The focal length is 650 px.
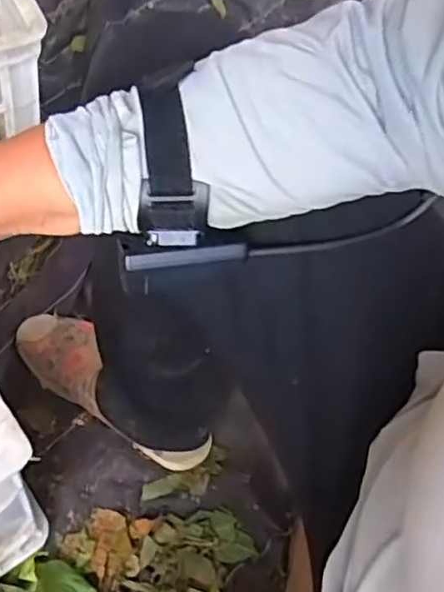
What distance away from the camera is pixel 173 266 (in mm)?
372

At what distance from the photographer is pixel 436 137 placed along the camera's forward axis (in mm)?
301

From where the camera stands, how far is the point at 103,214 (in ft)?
1.091

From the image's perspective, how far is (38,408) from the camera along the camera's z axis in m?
0.736

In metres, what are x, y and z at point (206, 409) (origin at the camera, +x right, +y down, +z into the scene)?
(-0.021, 0.111, 0.655)

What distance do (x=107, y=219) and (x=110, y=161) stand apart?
3.8 centimetres

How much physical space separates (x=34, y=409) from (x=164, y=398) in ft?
0.630

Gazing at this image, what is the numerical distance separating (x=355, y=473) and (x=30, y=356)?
0.441 meters

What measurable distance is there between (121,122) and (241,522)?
51.2 centimetres

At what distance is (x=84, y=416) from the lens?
0.744 meters

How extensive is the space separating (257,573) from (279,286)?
0.395 meters

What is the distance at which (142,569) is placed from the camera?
676 mm

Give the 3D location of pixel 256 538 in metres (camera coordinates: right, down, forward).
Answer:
(0.028, 0.246, 0.696)

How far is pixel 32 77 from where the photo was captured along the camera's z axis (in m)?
0.635

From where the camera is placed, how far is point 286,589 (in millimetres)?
690

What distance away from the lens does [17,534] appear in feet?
1.956

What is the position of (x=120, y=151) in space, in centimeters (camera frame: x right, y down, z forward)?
(-5.0, -6.9, 30.6)
